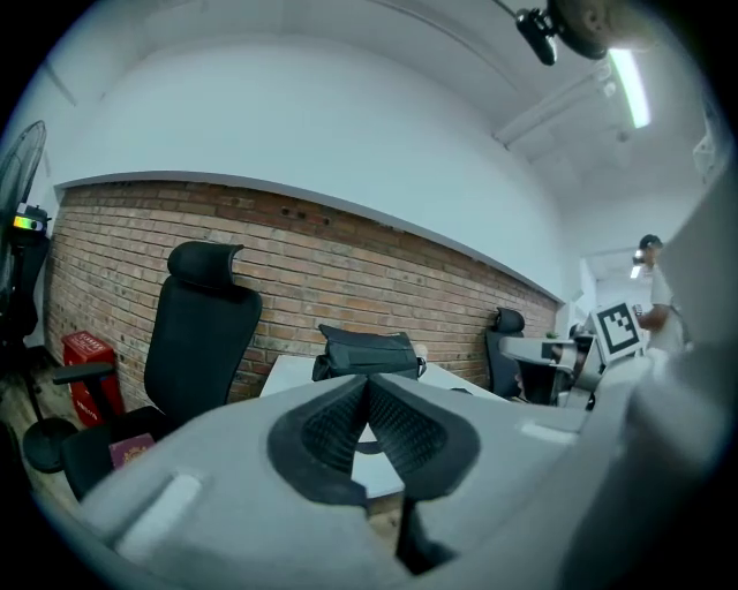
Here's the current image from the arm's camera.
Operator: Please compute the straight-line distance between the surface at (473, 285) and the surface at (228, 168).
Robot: It's about 1.431 meters.
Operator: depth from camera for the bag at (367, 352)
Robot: About 0.444 meters from the camera.
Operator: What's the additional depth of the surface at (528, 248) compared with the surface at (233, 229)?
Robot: The surface at (528, 248) is farther by 0.507 meters.
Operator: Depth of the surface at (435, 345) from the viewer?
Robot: Roughly 0.935 meters.
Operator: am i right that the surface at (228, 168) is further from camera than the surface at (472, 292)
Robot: No
